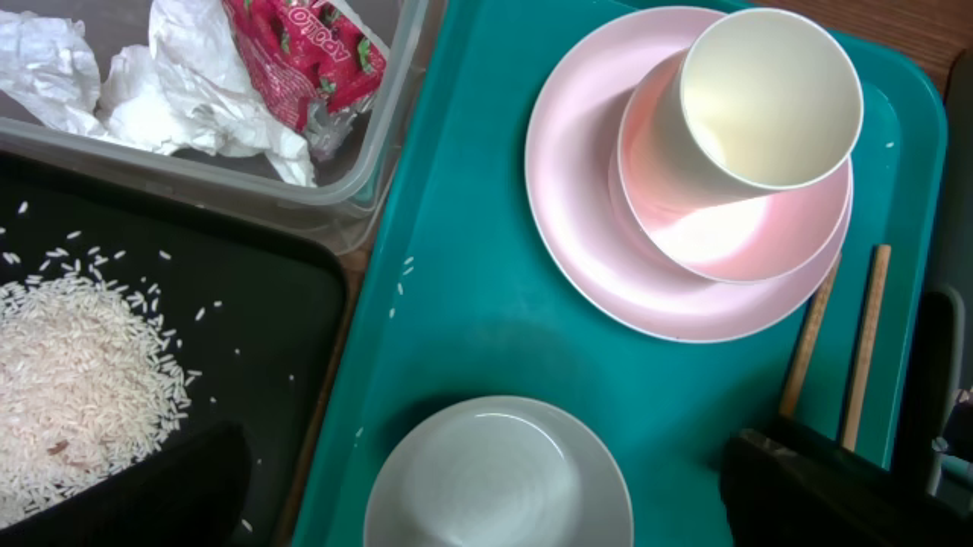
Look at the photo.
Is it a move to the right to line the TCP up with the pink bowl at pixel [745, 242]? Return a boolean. true
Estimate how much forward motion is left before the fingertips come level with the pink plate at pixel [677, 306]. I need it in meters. The pink plate at pixel [677, 306] lies ahead of the gripper tips, along the gripper axis, by 0.165 m.
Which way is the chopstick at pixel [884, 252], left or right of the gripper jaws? Relative to the gripper, the chopstick at pixel [884, 252] is on the right.
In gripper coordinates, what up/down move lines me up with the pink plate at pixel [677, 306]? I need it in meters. The gripper's vertical error to the pink plate at pixel [677, 306], expressed in its own frame, is 0.062 m down.
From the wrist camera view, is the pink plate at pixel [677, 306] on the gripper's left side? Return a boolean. false
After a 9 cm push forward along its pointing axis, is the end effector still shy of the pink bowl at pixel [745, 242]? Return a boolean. true
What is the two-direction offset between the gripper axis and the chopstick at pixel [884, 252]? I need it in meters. To center the chopstick at pixel [884, 252] on the tool axis, the gripper moves 0.237 m right and 0.044 m down.
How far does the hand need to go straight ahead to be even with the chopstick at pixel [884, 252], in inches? Only counting the approach direction, the chopstick at pixel [884, 252] is forward of the fingertip plane by 7.8 in.
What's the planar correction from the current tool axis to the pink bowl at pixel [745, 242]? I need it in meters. Aligning the claw with the pink bowl at pixel [745, 242] in the gripper's own frame takes 0.147 m right and 0.034 m down.
